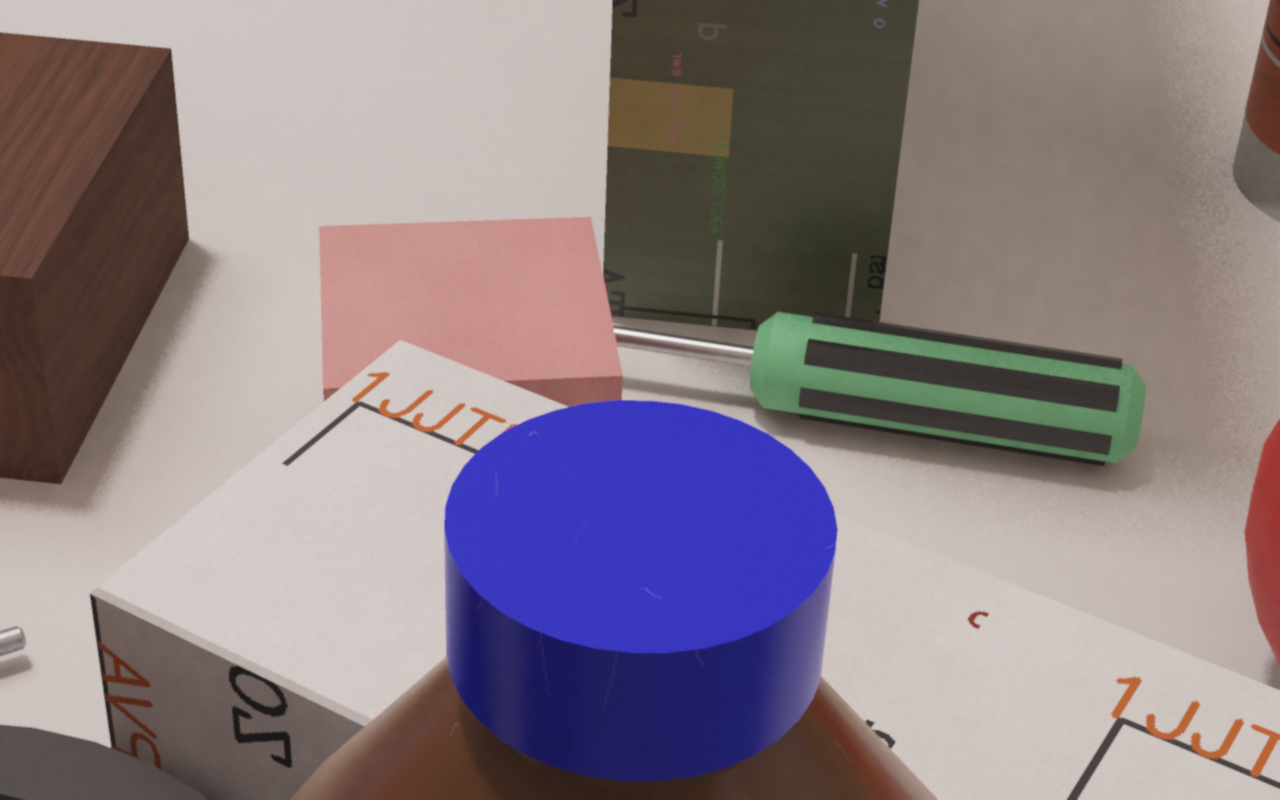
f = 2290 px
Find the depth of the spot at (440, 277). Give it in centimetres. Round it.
39 cm
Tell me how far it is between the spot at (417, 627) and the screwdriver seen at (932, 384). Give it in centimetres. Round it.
16 cm
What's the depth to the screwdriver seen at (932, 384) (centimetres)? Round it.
42 cm
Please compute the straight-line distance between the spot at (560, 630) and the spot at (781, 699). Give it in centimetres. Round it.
2 cm
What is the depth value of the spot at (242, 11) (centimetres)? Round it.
56 cm
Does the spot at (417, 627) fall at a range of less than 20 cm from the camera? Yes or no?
no
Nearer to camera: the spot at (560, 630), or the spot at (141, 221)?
the spot at (560, 630)
